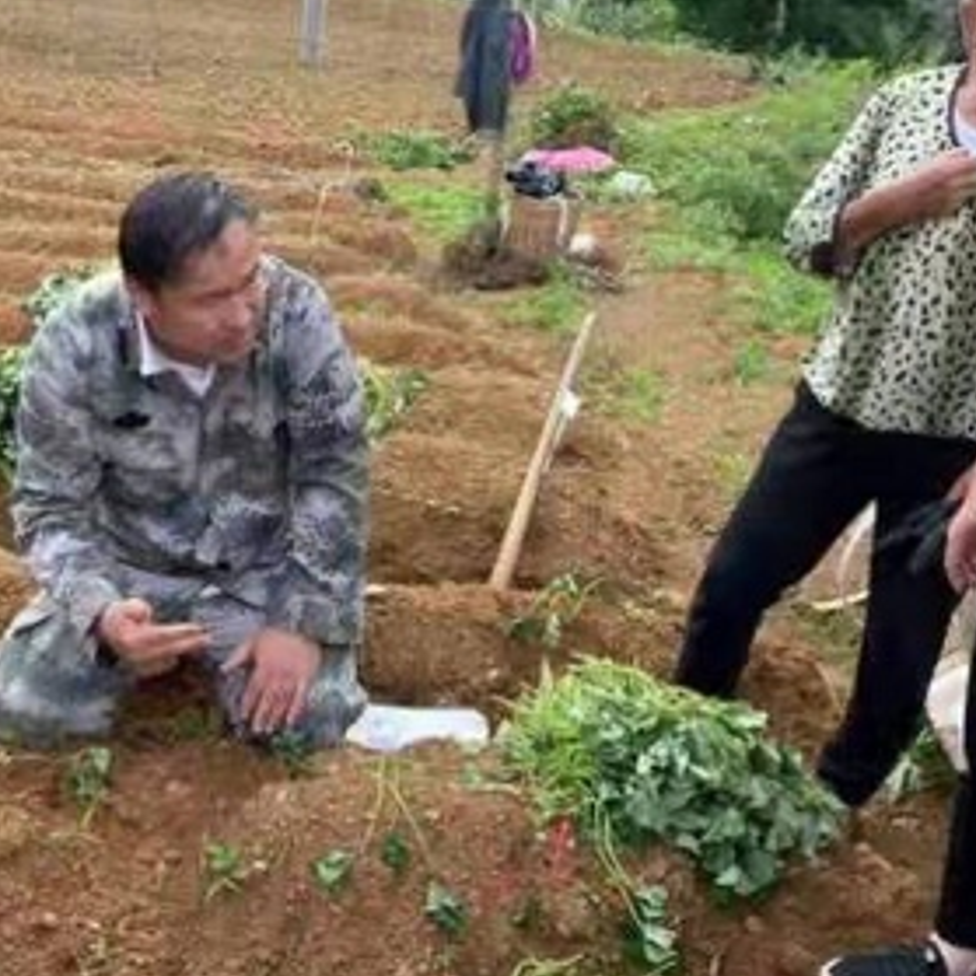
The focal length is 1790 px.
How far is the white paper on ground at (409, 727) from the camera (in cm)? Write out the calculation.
Opposite edges: (348, 727), (490, 734)
True size ≈ 32.6 cm
Size in pixels = √((490 − 348)² + (734 − 727)²) = 142 px
Distance = focal length × true size ÷ size in pixels = 1790 × 32.6 ÷ 142 = 410.9 cm
